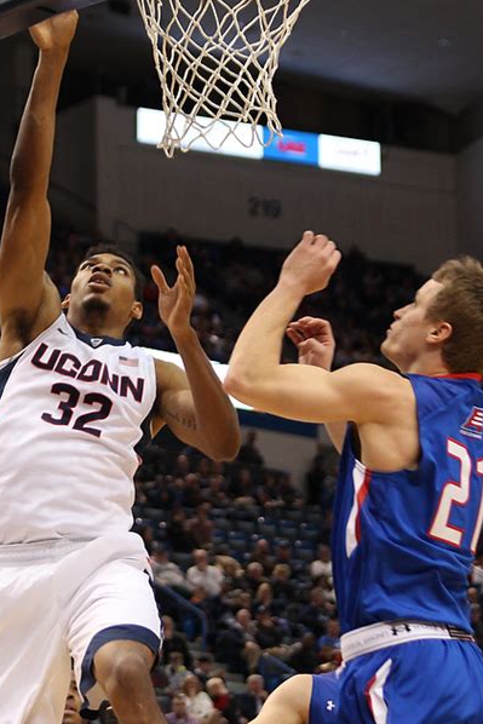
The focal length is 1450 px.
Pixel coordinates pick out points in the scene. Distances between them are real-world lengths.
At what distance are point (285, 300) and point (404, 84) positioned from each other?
2157 cm

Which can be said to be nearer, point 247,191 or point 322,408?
point 322,408

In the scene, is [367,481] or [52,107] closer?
[367,481]

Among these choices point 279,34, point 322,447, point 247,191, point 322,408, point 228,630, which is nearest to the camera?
point 322,408

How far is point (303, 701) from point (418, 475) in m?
1.09

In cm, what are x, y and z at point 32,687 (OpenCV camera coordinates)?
(-62, 97, 433)

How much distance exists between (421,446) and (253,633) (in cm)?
983

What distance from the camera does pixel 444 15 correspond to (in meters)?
21.8

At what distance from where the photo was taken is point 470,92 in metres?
25.3

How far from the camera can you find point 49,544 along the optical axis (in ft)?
14.6

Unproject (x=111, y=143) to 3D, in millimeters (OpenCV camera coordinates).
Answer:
(-2086, -3520, 23394)

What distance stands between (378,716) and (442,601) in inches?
14.3

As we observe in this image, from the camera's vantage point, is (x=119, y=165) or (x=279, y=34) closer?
(x=279, y=34)

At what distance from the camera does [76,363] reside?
15.5 ft

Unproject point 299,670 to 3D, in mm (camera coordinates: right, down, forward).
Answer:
(518, 2746, 12983)

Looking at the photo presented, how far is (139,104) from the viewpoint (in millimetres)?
24076

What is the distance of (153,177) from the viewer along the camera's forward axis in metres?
23.8

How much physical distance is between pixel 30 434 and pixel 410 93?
71.4ft

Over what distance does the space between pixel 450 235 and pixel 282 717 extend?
73.7 ft

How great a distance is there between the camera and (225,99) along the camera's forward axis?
19.2 ft

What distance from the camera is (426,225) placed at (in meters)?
26.3

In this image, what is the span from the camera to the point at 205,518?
598 inches

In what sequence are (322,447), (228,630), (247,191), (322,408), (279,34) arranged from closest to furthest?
1. (322,408)
2. (279,34)
3. (228,630)
4. (322,447)
5. (247,191)
